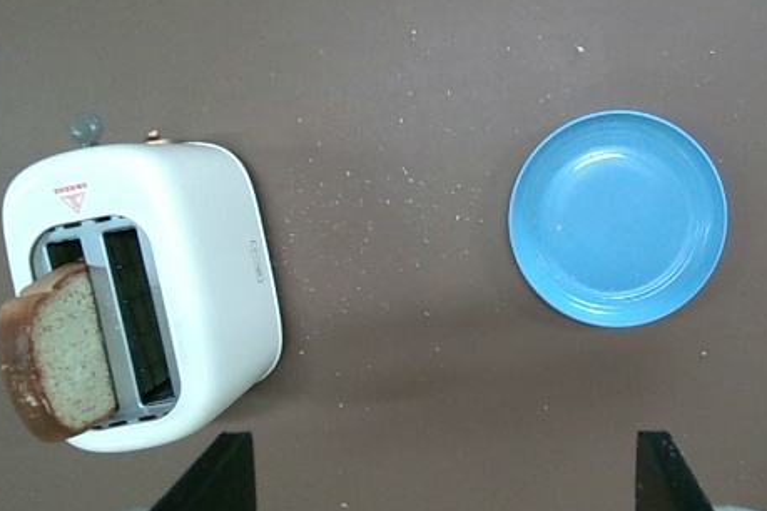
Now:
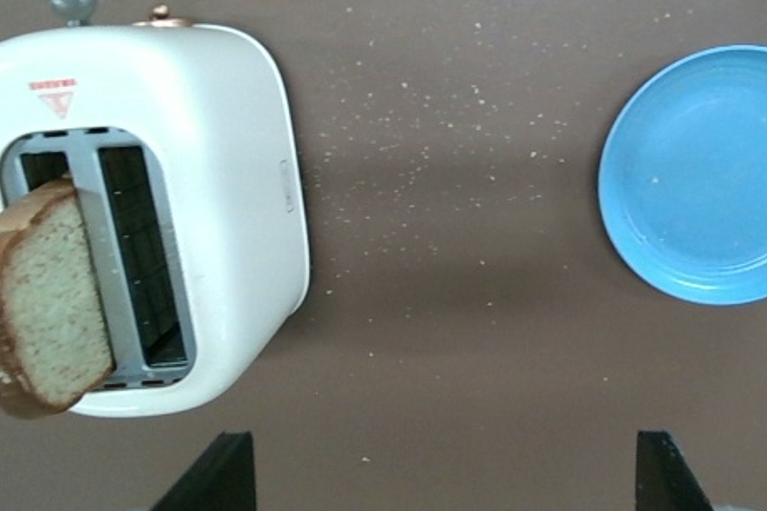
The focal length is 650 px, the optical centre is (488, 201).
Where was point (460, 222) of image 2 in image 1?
[404, 281]
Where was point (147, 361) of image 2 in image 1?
[143, 400]
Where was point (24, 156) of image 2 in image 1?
[49, 245]
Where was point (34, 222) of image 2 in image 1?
[55, 288]
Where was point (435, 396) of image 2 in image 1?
[400, 438]
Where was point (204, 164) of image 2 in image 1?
[182, 237]
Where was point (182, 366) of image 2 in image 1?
[171, 402]
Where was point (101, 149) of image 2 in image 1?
[105, 233]
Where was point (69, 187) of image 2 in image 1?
[82, 265]
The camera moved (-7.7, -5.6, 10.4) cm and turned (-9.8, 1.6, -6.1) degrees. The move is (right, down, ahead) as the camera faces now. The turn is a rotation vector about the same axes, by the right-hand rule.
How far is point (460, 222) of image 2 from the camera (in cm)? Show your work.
Same point in image 1: (404, 281)
Lens distortion: small
Corrected for the turn = (404, 281) rotated by (9.8, -1.6, 6.1) degrees = (384, 159)
Disparity in x = 384 - 460 = -76 px
Pixels from centre = 384 - 488 = -104 px
Depth = (focal length * move right - pixels from centre * move ahead) / disparity = (650 * (-7.7) - (-104) * 10.4) / (-76) = (-5005 - (-1081.6)) / (-76) = -3923.4 / (-76) = 51.6 cm
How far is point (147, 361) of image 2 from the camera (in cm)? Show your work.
Same point in image 1: (143, 400)
Lens distortion: small
Corrected for the turn = (143, 400) rotated by (9.8, -1.6, 6.1) degrees = (118, 248)
Disparity in y = 248 - 361 = -113 px
Pixels from centre = 248 - 201 = 47 px
Depth = (focal length * move down - pixels from centre * move ahead) / disparity = (650 * (-5.6) - 47 * 10.4) / (-113) = (-3640 - 488.8) / (-113) = -4128.8 / (-113) = 36.5 cm
